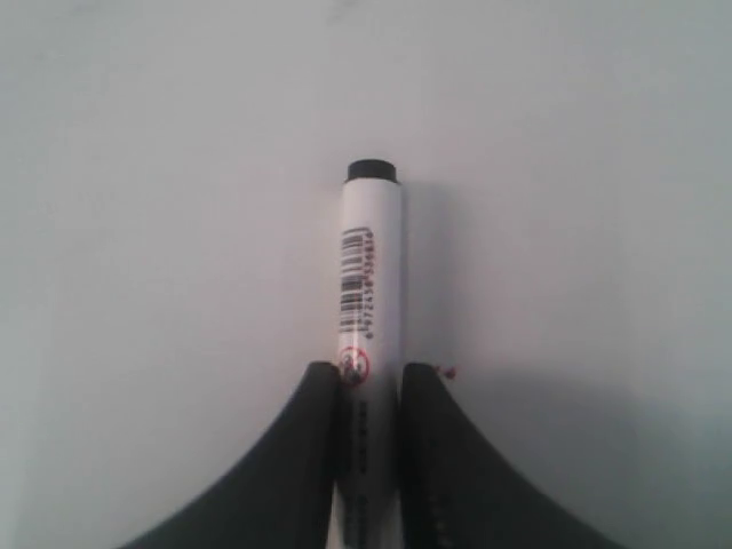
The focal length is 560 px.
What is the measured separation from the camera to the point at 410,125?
6.10 inches

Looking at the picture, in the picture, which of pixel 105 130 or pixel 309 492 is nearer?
pixel 309 492

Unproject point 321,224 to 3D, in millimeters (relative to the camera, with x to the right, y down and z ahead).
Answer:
(-11, -6, 146)

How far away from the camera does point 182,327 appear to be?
0.456ft

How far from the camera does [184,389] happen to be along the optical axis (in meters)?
0.135

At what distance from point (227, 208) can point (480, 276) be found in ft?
0.225

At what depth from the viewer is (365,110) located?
0.155 metres

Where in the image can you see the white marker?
(372,263)

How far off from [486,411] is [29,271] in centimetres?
11.6

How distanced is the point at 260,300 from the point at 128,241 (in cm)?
3.7

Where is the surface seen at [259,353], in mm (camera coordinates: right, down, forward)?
(-26, 26, 138)

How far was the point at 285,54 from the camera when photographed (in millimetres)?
161

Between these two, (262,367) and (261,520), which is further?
(262,367)

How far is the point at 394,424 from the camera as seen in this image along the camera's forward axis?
0.107 metres

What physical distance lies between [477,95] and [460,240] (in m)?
0.044

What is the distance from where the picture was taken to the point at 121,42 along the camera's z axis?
158 millimetres

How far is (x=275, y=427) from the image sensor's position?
8.8 centimetres
